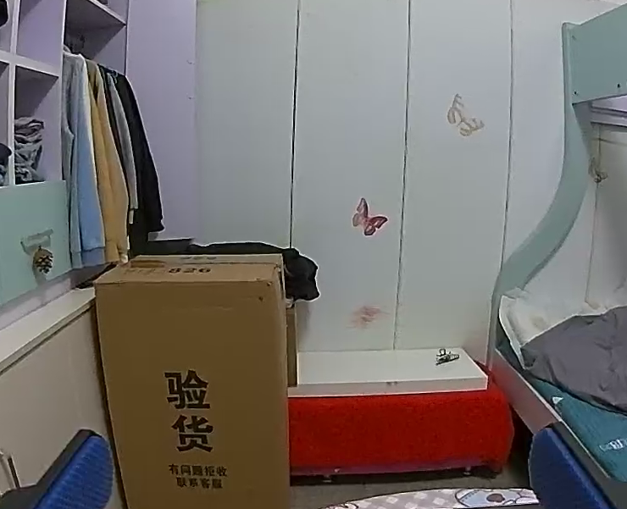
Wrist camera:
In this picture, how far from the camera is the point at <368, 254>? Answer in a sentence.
Along the camera's viewing axis, the point at <368, 254> is 1.87 meters out.

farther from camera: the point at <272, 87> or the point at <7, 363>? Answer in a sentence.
Between the point at <272, 87> and the point at <7, 363>, the greater distance from the camera belongs to the point at <272, 87>.

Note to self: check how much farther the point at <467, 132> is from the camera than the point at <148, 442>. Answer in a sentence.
Subtracting the depth of the point at <148, 442> from that of the point at <467, 132> gives 0.58 meters.

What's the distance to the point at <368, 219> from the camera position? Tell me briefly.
The point at <368, 219> sits 1.84 meters from the camera.

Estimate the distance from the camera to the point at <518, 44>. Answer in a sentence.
In camera coordinates, the point at <518, 44> has a depth of 1.73 meters.

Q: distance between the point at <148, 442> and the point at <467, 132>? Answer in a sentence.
The 3D distance between the point at <148, 442> and the point at <467, 132> comes to 1.45 meters.

